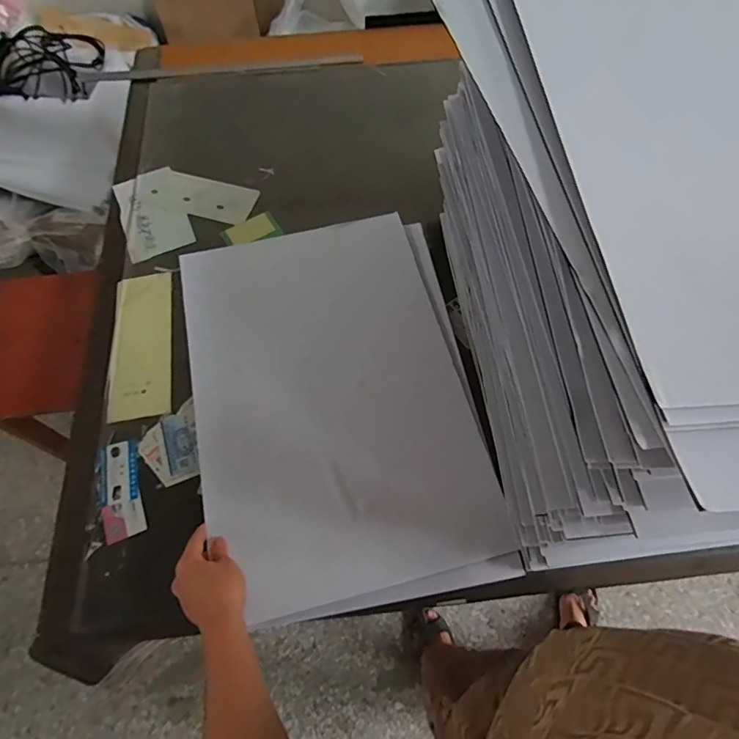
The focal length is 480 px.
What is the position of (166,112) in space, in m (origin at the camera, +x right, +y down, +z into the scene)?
(-0.435, -0.549, 1.015)

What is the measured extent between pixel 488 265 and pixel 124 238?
0.679 metres

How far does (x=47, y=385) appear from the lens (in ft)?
3.585

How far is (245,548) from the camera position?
57.0cm

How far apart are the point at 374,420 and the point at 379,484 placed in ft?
0.310

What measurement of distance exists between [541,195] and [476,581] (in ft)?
1.522

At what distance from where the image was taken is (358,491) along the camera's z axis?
642 millimetres

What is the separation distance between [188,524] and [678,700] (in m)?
0.579

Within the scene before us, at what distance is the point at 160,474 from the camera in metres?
0.687

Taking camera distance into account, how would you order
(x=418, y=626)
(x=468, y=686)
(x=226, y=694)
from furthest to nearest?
1. (x=418, y=626)
2. (x=468, y=686)
3. (x=226, y=694)

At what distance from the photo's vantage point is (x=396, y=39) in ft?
3.686

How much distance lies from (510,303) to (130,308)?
637 mm

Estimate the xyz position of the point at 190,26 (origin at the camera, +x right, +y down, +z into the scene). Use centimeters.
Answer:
(-64.2, -123.6, 170.9)

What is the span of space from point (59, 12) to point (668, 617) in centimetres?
265.3

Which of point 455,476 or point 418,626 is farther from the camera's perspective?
point 418,626

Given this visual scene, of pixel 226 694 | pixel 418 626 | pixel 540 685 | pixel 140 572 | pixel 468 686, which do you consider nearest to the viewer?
pixel 540 685

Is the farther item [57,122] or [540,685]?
[57,122]

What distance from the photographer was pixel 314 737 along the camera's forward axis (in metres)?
1.169

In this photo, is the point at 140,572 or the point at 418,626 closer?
the point at 140,572

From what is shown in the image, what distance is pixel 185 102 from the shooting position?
1028 millimetres

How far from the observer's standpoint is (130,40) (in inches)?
62.75

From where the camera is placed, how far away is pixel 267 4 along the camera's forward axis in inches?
64.43

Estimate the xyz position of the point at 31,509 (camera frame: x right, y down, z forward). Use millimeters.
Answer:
(-1102, 455, 1548)
